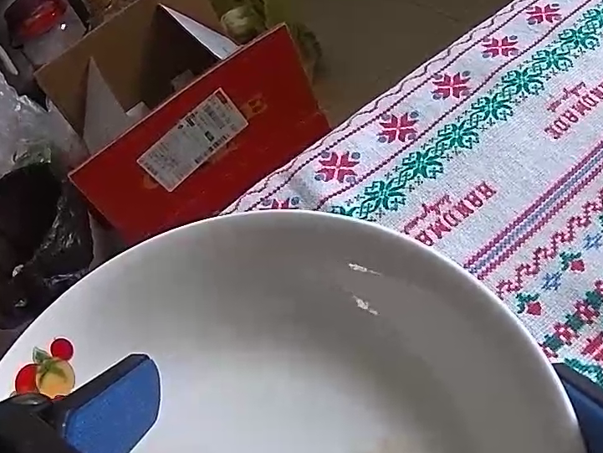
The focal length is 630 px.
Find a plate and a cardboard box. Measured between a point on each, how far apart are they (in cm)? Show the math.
Plate: pixel (349, 386), depth ≈ 15.1 cm
Cardboard box: pixel (209, 136), depth ≈ 72.4 cm
Offset in the image plane ≈ 21.8 cm
Depth offset = 72.4 - 15.1 = 57.3 cm
Distance = sqrt(offset in the image plane^2 + depth offset^2) = sqrt(21.8^2 + 57.3^2) = 61.3 cm
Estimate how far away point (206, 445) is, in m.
0.15
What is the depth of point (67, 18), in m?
1.19
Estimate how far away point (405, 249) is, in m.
0.14
